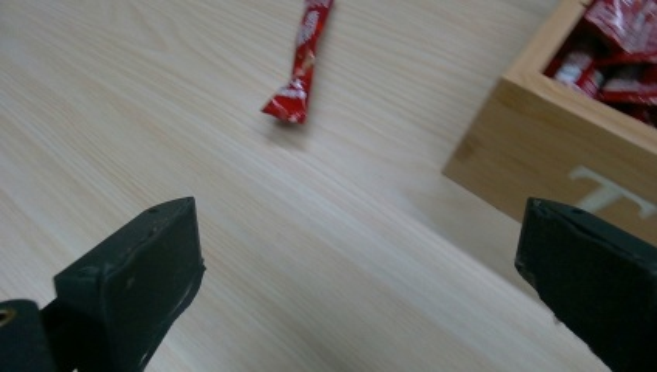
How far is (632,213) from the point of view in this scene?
14.2 cm

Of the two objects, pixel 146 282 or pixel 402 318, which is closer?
pixel 146 282

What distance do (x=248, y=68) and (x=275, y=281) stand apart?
0.153 meters

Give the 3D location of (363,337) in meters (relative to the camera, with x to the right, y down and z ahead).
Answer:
(0.017, 0.069, 0.155)

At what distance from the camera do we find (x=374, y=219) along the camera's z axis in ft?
0.606

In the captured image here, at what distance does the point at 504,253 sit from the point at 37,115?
288 millimetres

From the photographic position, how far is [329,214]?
0.185 meters

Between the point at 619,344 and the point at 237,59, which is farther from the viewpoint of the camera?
the point at 237,59

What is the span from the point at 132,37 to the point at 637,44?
12.27 inches

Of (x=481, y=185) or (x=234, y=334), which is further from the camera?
(x=481, y=185)

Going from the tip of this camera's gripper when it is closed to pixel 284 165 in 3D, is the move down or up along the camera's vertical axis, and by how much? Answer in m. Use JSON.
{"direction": "up", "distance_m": 0.021}

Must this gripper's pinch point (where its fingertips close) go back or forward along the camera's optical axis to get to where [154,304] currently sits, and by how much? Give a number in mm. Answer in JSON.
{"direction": "back", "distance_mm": 45}

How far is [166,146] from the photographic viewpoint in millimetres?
201

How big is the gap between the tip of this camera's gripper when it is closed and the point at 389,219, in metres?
0.078

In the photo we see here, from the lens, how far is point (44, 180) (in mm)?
186

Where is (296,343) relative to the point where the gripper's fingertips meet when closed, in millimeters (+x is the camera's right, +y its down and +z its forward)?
(-23, 63, 40)

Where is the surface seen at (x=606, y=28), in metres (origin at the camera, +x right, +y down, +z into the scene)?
(0.136, -0.077, 0.163)

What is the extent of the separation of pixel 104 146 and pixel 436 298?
205mm

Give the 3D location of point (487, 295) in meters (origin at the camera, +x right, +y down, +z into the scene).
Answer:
(0.080, 0.054, 0.167)

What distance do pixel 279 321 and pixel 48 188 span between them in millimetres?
147

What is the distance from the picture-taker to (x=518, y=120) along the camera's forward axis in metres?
0.146

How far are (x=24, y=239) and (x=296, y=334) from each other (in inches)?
5.75

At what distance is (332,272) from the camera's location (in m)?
0.169

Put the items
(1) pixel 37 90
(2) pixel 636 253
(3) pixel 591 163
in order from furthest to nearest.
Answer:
(1) pixel 37 90, (3) pixel 591 163, (2) pixel 636 253

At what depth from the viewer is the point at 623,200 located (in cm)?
14.1

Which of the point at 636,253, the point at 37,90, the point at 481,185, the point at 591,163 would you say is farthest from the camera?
the point at 37,90

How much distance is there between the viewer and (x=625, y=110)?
16.6 centimetres
